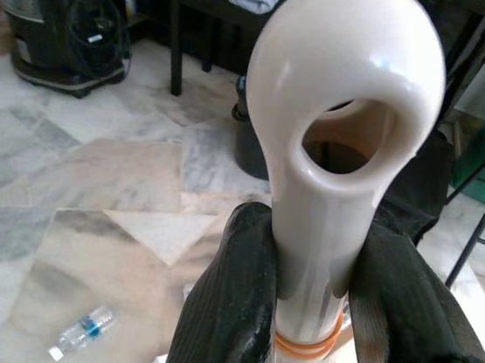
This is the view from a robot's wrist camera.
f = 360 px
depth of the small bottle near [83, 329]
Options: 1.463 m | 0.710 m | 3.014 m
0.710 m
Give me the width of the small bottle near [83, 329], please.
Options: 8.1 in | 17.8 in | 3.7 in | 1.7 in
1.7 in
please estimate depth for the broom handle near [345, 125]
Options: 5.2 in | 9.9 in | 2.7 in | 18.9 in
2.7 in
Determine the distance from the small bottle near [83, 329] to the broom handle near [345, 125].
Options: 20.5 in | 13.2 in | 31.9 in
31.9 in
